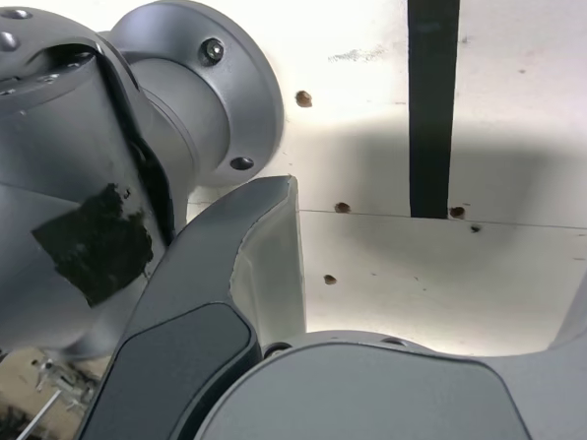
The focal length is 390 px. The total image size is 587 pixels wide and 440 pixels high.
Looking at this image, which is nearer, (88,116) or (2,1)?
(88,116)

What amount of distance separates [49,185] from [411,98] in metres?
0.152

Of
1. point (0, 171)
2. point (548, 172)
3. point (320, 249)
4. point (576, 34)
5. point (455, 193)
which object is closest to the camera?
point (0, 171)

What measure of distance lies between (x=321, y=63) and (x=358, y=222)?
0.098 meters

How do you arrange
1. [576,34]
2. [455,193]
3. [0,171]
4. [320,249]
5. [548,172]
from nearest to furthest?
1. [0,171]
2. [576,34]
3. [548,172]
4. [455,193]
5. [320,249]

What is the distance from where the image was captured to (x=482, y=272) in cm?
23.1

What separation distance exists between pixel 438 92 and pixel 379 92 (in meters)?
0.027

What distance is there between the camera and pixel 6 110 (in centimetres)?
9.3

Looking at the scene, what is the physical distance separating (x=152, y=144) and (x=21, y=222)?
5.4 centimetres

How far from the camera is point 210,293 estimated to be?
0.077 metres

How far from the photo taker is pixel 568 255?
0.205 metres

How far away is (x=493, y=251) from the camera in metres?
0.219

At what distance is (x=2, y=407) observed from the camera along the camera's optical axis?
10.207 ft

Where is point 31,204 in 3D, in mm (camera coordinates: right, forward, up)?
(-69, 100, 4)

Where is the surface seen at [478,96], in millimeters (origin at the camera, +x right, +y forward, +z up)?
(82, 170, 55)

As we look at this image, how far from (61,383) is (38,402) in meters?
0.402

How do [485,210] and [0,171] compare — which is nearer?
[0,171]

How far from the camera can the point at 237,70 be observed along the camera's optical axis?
18.5cm

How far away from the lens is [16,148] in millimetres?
96

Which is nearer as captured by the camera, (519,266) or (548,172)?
(548,172)

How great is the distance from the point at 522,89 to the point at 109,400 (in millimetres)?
183

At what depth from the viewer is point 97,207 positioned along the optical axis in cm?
11.5

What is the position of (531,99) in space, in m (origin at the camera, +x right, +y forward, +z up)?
(0.102, 0.164, 0.052)
